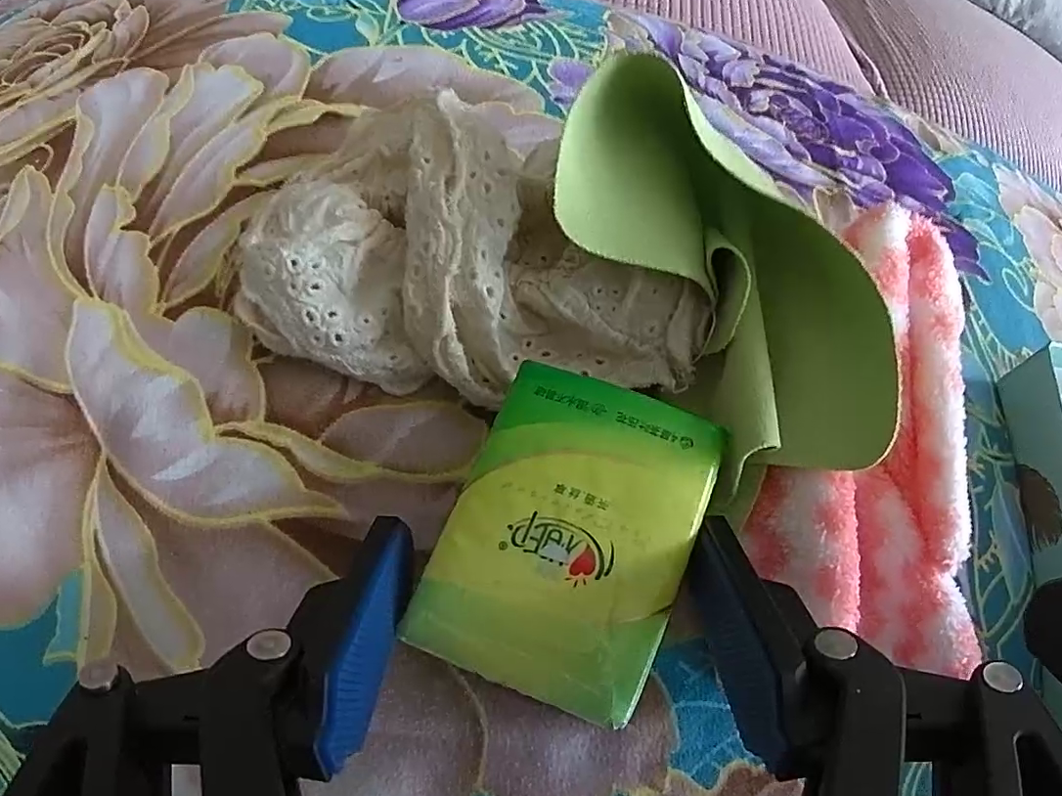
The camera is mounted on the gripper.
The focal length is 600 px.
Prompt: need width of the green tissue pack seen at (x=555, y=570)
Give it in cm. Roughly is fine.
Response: That'd be about 5 cm.

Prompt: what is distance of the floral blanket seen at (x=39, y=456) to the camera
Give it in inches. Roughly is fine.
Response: 5 in or so.

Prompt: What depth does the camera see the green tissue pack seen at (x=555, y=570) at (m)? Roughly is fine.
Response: It's roughly 0.11 m from the lens.

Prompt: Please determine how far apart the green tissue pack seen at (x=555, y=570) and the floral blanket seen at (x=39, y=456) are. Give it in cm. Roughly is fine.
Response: Just about 14 cm.

